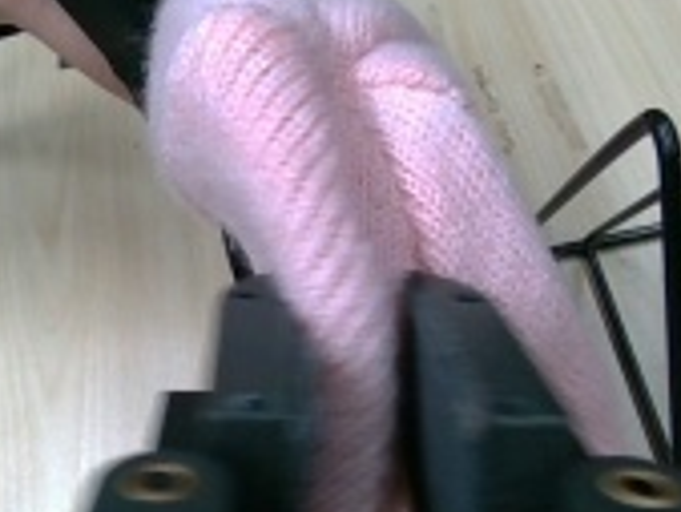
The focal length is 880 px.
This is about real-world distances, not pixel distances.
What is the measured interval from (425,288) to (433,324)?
0.018 meters

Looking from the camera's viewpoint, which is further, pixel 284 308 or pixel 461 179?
pixel 461 179

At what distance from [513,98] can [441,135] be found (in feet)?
0.801

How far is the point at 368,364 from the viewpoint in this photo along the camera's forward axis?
10.0 centimetres

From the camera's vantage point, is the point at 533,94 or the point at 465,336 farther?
the point at 533,94

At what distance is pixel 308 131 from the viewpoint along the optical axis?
0.350 feet

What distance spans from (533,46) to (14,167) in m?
0.236

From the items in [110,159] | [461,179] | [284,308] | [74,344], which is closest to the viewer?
[284,308]

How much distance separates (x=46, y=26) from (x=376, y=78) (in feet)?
0.428

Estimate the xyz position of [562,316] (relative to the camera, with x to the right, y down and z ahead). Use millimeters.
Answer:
(33, 9, 135)

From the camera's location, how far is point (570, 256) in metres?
0.324

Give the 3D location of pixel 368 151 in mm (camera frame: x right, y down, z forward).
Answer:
(4, -15, 126)

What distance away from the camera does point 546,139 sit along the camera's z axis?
356mm

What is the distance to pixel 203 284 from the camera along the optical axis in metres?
0.342

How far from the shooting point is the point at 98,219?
0.367m

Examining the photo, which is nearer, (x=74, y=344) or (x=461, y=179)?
(x=461, y=179)

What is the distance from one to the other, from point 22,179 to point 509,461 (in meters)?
0.351

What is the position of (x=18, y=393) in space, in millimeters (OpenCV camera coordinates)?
(-125, 53, 327)

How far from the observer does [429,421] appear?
0.304 ft

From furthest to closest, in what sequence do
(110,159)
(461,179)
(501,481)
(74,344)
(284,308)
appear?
1. (110,159)
2. (74,344)
3. (461,179)
4. (284,308)
5. (501,481)

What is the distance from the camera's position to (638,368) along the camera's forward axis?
0.979 ft

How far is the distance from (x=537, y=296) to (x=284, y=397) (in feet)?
0.202

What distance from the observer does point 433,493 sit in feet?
0.292
